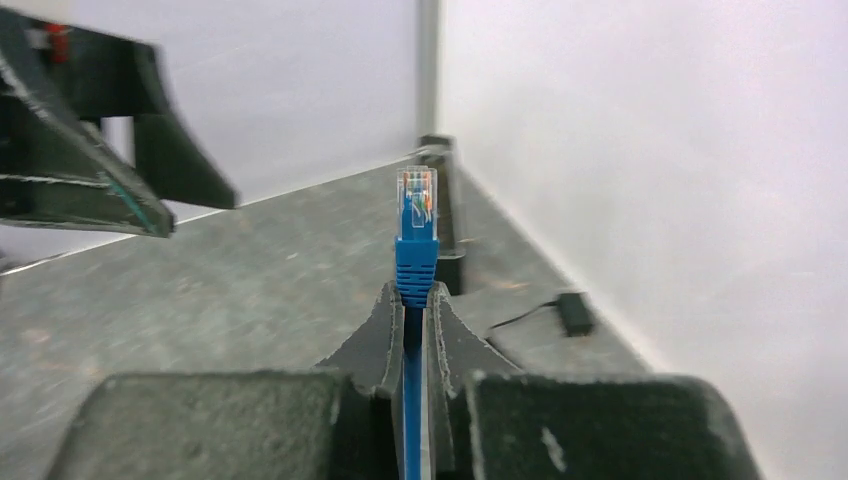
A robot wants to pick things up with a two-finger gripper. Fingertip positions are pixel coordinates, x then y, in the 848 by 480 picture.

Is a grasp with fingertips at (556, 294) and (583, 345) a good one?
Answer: Yes

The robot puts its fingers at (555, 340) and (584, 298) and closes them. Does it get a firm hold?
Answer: No

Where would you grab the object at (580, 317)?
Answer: [[555, 291], [589, 347]]

